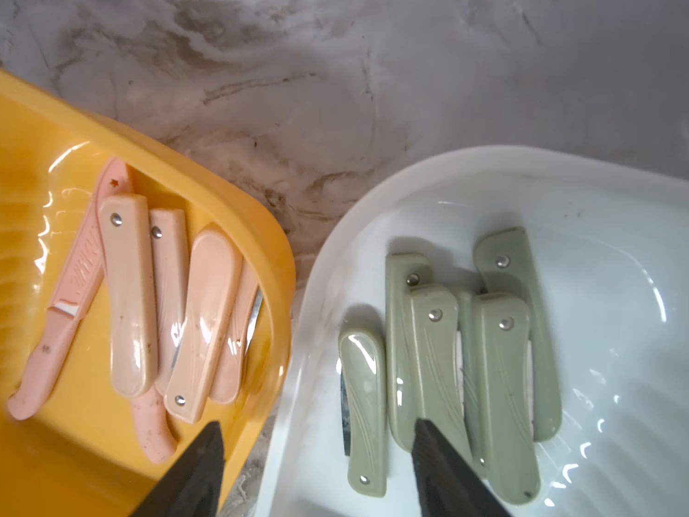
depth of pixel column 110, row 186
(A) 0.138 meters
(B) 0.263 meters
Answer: A
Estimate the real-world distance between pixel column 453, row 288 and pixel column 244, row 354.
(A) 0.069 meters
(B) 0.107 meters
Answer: B
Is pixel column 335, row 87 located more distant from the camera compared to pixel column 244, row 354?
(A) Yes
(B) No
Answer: B
